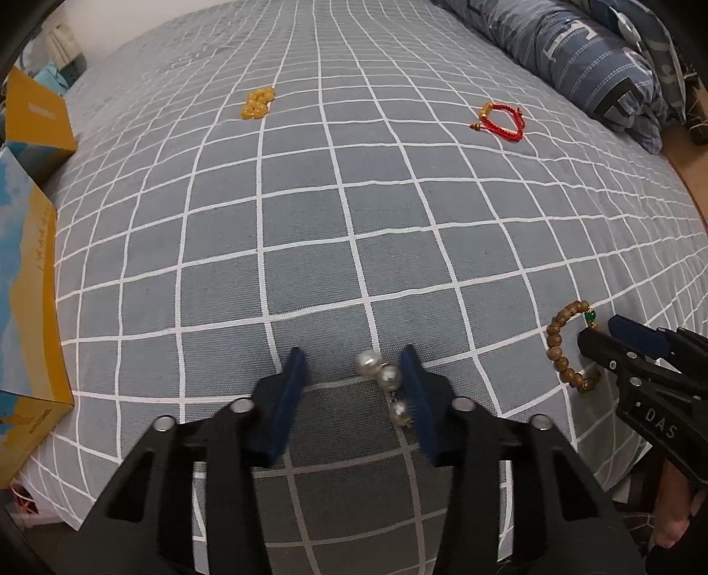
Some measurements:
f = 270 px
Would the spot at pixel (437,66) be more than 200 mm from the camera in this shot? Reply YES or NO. YES.
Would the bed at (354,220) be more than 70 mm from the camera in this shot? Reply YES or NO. YES.
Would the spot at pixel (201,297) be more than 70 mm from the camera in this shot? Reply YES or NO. YES.
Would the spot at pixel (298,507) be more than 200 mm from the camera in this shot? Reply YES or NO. NO.
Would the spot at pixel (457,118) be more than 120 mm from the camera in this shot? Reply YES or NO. YES.
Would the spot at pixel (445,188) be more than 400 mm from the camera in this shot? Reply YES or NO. NO.
